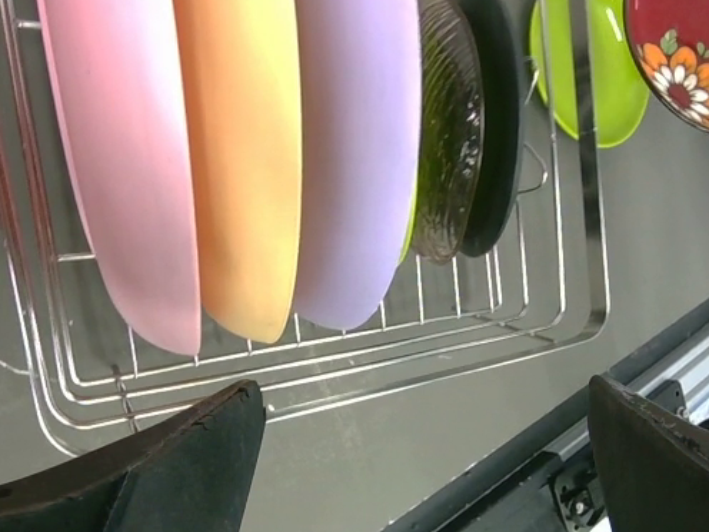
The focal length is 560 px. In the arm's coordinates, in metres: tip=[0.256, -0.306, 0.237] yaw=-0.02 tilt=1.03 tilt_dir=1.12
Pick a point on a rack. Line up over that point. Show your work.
Rack: at (455, 319)
Going straight down, the gripper lands at: (218, 359)
Gap right in the image ≈ 0.176 m
Gap up in the image ≈ 0.026 m
Image right, in the arm's axes = (cos(yaw), sin(yaw)) = (cos(-0.02), sin(-0.02)) = (1.000, -0.020)
Image up, in the arm's axes = (-sin(yaw), cos(yaw)) = (0.020, 1.000)
Move = gap right × image right + gap up × image up = 0.176 × (1.000, -0.020) + 0.026 × (0.020, 1.000) = (0.177, 0.022) m
Target = tip + move = (0.256, -0.306) + (0.177, 0.022) = (0.433, -0.284) m
Length of the move = √(0.177² + 0.022²) = 0.178 m
Lined up to begin with (within 0.02 m)? 0.178 ≥ 0.02, so no
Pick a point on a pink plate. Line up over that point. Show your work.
Pink plate: at (107, 26)
Going straight down, the gripper lands at: (218, 359)
Gap right in the image ≈ -0.074 m
Gap up in the image ≈ 0.087 m
Image right, in the arm's axes = (cos(yaw), sin(yaw)) = (cos(-0.02), sin(-0.02)) = (1.000, -0.020)
Image up, in the arm's axes = (-sin(yaw), cos(yaw)) = (0.020, 1.000)
Move = gap right × image right + gap up × image up = -0.074 × (1.000, -0.020) + 0.087 × (0.020, 1.000) = (-0.072, 0.088) m
Target = tip + move = (0.256, -0.306) + (-0.072, 0.088) = (0.184, -0.218) m
Length of the move = √((-0.072)² + 0.088²) = 0.114 m
Lined up to begin with (within 0.02 m)? 0.114 ≥ 0.02, so no
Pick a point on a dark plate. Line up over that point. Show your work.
Dark plate: at (479, 3)
Going straight down, the gripper lands at: (218, 359)
Gap right in the image ≈ 0.091 m
Gap up in the image ≈ 0.179 m
Image right, in the arm's axes = (cos(yaw), sin(yaw)) = (cos(-0.02), sin(-0.02)) = (1.000, -0.020)
Image up, in the arm's axes = (-sin(yaw), cos(yaw)) = (0.020, 1.000)
Move = gap right × image right + gap up × image up = 0.091 × (1.000, -0.020) + 0.179 × (0.020, 1.000) = (0.095, 0.177) m
Target = tip + move = (0.256, -0.306) + (0.095, 0.177) = (0.351, -0.129) m
Length of the move = √(0.095² + 0.177²) = 0.201 m
Lined up to begin with (within 0.02 m)? 0.201 ≥ 0.02, so no
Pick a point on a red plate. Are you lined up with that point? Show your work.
Red plate: at (705, 33)
Going straight down, the gripper lands at: (218, 359)
Gap right in the image ≈ 0.292 m
Gap up in the image ≈ 0.222 m
Image right, in the arm's axes = (cos(yaw), sin(yaw)) = (cos(-0.02), sin(-0.02)) = (1.000, -0.020)
Image up, in the arm's axes = (-sin(yaw), cos(yaw)) = (0.020, 1.000)
Move = gap right × image right + gap up × image up = 0.292 × (1.000, -0.020) + 0.222 × (0.020, 1.000) = (0.296, 0.216) m
Target = tip + move = (0.256, -0.306) + (0.296, 0.216) = (0.552, -0.090) m
Length of the move = √(0.296² + 0.216²) = 0.366 m
Lined up (within 0.02 m)? 0.366 ≥ 0.02, so no
